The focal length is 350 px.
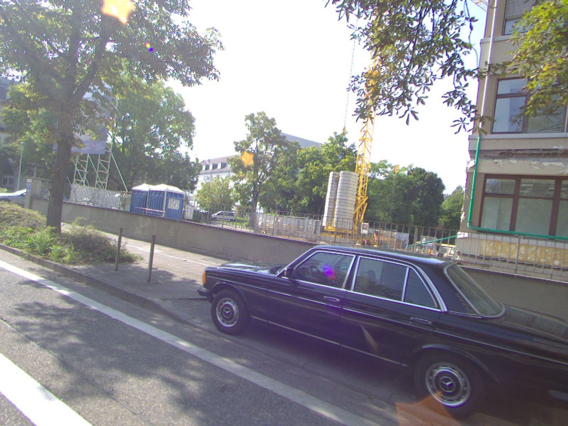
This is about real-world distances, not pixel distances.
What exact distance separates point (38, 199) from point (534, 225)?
26806 millimetres

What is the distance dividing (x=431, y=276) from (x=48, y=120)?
32293mm

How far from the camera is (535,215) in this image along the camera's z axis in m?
19.6

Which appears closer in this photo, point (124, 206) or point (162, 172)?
point (124, 206)

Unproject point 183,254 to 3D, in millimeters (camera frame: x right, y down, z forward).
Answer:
(-3343, 1302, 11453)

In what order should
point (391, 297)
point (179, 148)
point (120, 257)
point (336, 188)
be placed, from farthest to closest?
point (179, 148)
point (336, 188)
point (120, 257)
point (391, 297)

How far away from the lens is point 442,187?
6842 centimetres

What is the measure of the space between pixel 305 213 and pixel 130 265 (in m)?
51.0

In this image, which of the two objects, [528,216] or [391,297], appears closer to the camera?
[391,297]

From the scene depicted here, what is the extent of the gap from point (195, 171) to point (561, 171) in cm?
3427

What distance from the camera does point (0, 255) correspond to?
7.91 meters

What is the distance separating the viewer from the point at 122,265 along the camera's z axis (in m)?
8.22

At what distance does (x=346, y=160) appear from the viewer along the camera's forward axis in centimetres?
3656

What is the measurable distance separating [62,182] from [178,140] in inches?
1121

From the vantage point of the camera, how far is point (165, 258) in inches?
397

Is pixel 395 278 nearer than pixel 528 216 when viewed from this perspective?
Yes

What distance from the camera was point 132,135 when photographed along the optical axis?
2971 cm

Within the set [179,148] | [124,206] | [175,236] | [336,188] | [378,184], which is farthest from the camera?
[378,184]

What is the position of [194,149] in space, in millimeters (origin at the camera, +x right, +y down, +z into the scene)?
(-9395, -6352, 36346)

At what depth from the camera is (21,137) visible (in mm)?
35404

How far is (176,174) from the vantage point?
36589 millimetres

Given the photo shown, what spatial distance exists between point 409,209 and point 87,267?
63.1m

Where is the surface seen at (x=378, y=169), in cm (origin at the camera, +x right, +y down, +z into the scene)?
(1703, -762, 6427)
